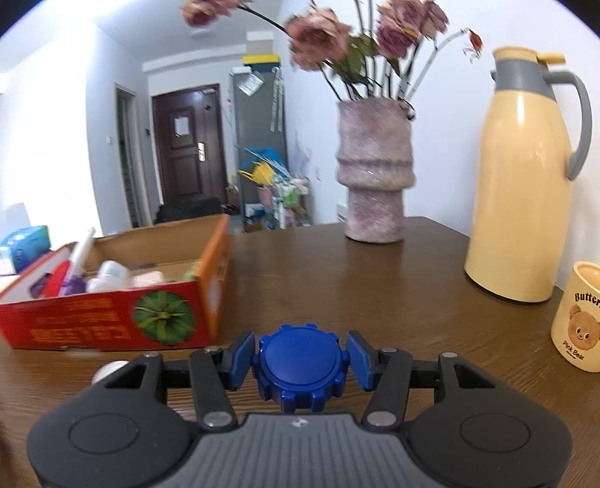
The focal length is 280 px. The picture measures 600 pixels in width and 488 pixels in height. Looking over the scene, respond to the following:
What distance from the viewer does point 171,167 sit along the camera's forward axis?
4019mm

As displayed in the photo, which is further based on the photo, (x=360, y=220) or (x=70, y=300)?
(x=360, y=220)

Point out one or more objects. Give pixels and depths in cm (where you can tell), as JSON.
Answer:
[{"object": "yellow thermos jug", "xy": [525, 179], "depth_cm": 21.6}, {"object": "blue ridged lid", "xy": [300, 366], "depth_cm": 11.4}, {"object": "pink vase", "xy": [375, 169], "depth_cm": 39.3}, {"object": "bear mug", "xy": [579, 317]}, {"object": "box", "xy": [112, 318], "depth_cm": 21.2}]

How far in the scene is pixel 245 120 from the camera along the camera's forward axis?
254.9 cm

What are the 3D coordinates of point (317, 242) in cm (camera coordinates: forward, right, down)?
(48.0, 2.8, -4.9)

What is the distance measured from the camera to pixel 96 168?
2095mm

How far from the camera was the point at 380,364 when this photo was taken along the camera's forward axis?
0.309 feet

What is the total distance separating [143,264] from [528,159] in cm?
56.3

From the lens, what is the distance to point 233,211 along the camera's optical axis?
11.964ft

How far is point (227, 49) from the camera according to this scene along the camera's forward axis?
125.93 inches

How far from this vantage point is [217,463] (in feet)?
0.134

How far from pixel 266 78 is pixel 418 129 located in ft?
8.022

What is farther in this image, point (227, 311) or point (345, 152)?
point (345, 152)

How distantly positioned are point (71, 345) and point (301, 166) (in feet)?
7.120

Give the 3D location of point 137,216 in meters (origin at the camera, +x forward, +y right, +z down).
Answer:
(3.305, -2.231, -0.742)

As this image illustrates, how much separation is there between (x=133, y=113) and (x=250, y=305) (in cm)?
417.9

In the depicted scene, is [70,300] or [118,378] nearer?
[118,378]

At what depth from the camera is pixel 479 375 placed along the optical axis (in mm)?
70
